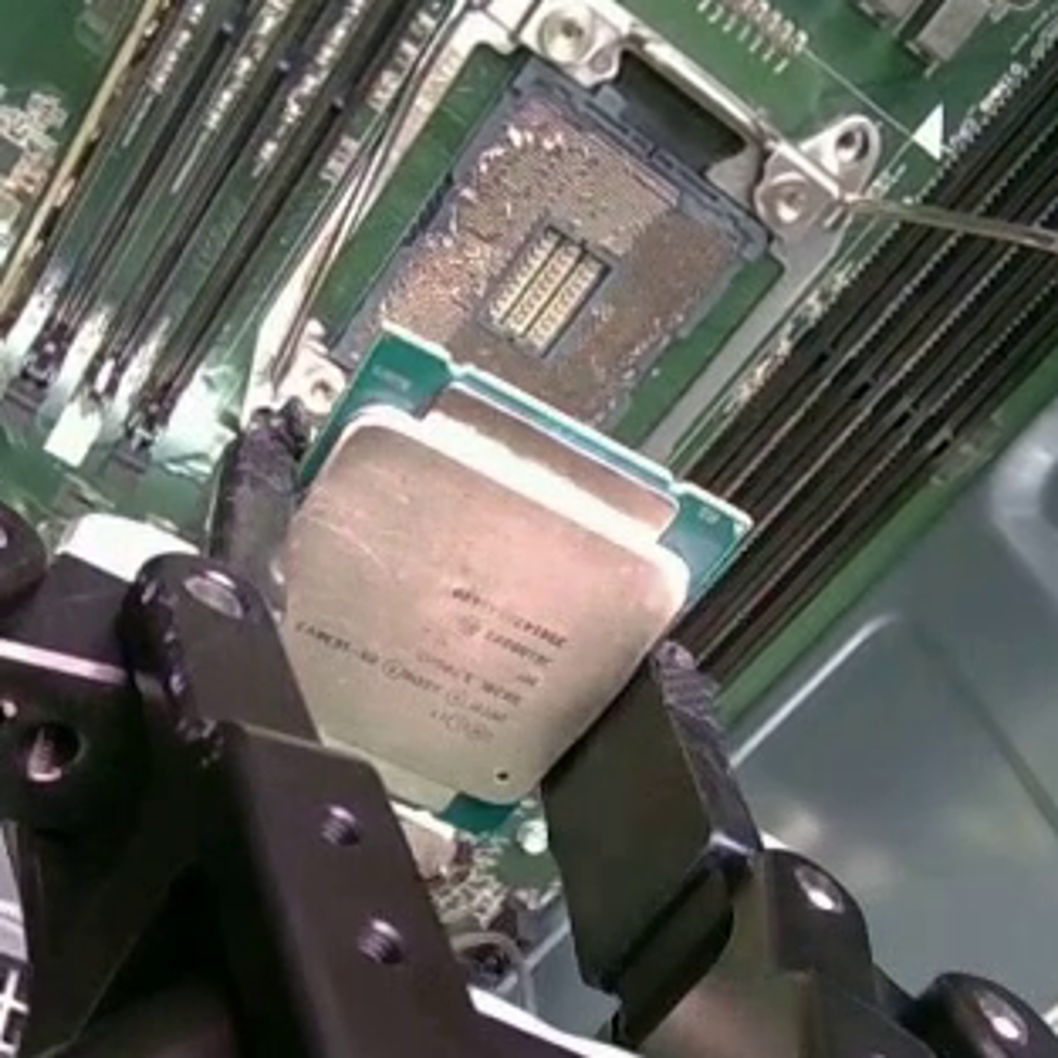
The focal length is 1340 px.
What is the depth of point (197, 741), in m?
0.094
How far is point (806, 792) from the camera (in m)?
0.258
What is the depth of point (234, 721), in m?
0.094
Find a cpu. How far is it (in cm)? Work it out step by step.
Pixel: (485, 599)
Opposite edges: (298, 496), (629, 672)
Size in pixels = sqrt((629 - 298)**2 + (672 - 496)**2) = 375 px
Real size ~ 4.2 cm
Depth = focal length * real size / size in pixels = 1340 * 4.2 / 375 = 15.0 cm
